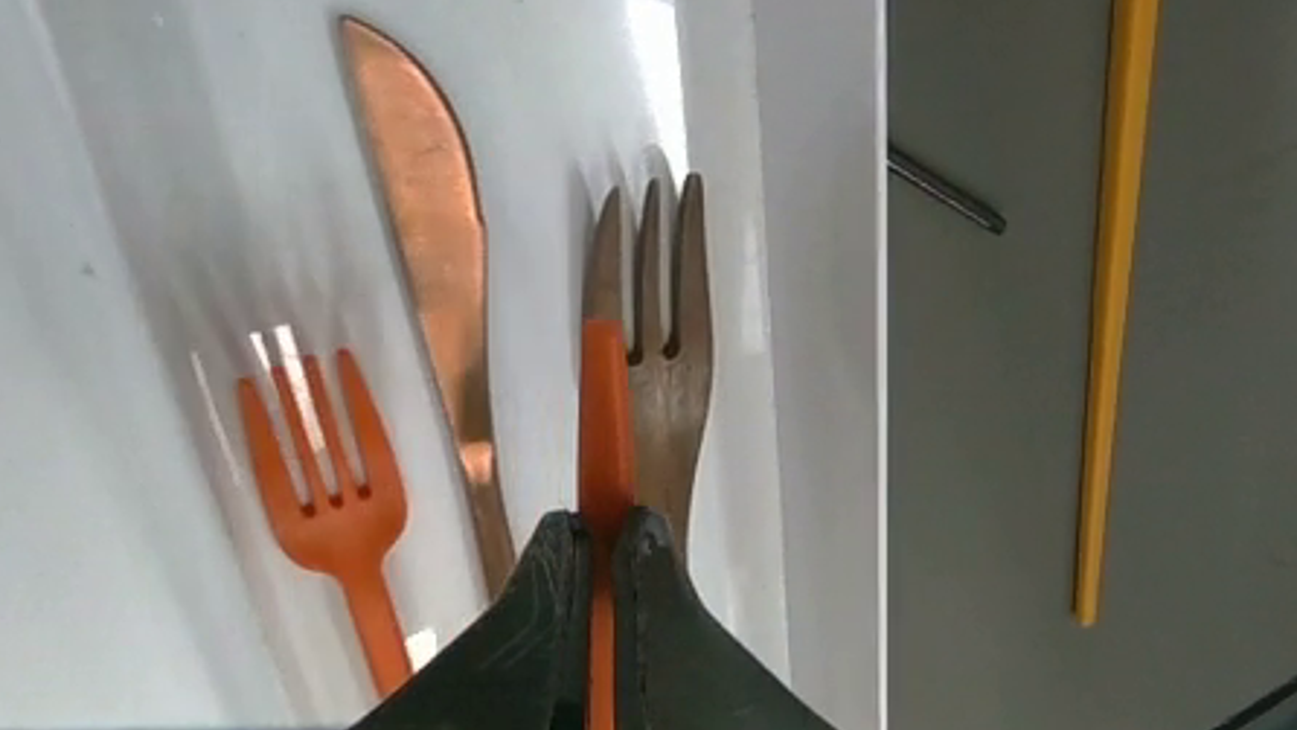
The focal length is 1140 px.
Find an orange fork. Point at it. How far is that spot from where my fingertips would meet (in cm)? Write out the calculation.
Where the fingertips would meet: at (603, 538), depth ≈ 14.9 cm
Orange fork: at (338, 533), depth ≈ 19.1 cm
Forward = object depth − fingertip depth = 19.1 − 14.9 = 4.2 cm
Right of the fingertips ≈ -4.4 cm
Down from the fingertips ≈ 0.5 cm
Straight-line distance = √(forward² + right² + down²) = √(4.2² + (-4.4)² + 0.5²) = 6.1 cm
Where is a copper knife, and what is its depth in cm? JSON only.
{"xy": [417, 143], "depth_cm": 17.0}
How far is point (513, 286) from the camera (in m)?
0.19
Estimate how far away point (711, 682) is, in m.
0.09
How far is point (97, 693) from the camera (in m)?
0.19
